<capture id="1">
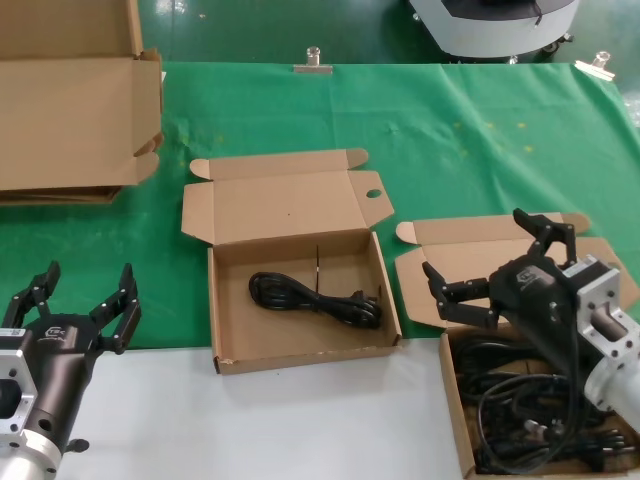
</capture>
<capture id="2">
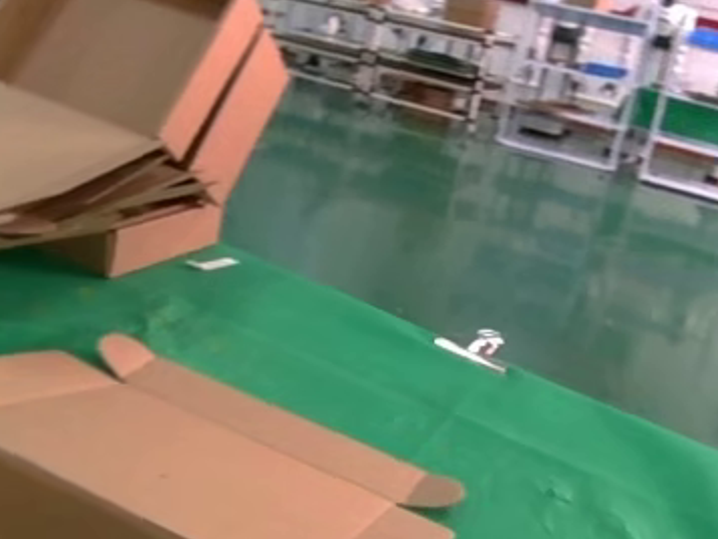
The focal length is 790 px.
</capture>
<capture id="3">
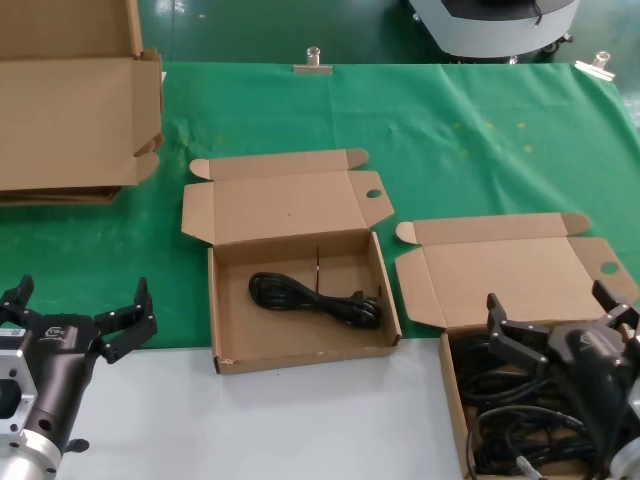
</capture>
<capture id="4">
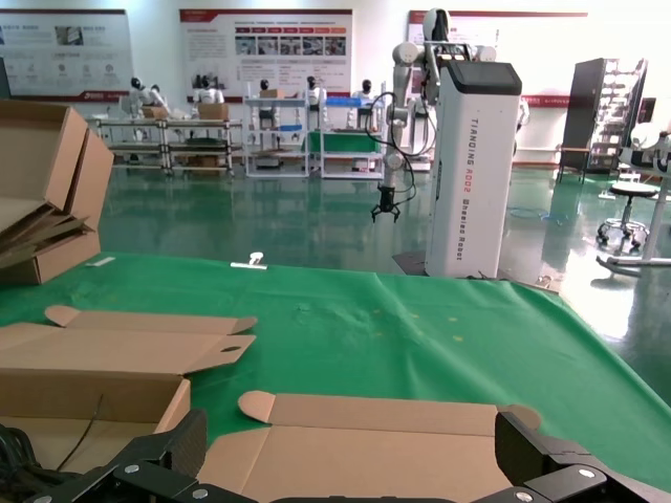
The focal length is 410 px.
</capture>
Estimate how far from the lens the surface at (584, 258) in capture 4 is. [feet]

8.9 feet or so.

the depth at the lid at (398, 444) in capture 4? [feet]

The lid at (398, 444) in capture 4 sits about 1.3 feet away.

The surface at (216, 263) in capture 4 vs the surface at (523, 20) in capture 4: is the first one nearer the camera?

Yep.

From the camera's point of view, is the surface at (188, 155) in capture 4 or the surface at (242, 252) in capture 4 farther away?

The surface at (188, 155) in capture 4, I'd say.

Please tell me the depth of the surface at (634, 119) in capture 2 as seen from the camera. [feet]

About 15.5 feet.

